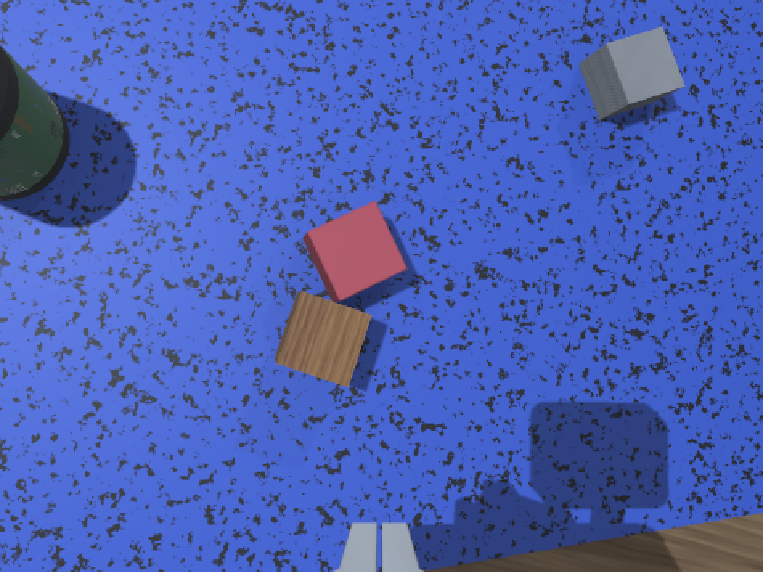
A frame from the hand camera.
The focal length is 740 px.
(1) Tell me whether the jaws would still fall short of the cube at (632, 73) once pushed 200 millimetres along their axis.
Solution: yes
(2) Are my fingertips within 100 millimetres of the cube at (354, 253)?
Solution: no
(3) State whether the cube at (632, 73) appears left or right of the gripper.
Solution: right
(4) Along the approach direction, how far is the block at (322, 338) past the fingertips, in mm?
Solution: around 204 millimetres
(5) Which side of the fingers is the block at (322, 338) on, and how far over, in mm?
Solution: 29 millimetres left
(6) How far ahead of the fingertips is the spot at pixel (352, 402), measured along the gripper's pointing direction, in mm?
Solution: around 233 millimetres
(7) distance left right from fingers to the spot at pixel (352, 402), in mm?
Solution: 15 millimetres left
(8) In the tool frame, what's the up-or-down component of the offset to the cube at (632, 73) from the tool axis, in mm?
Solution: 110 millimetres up
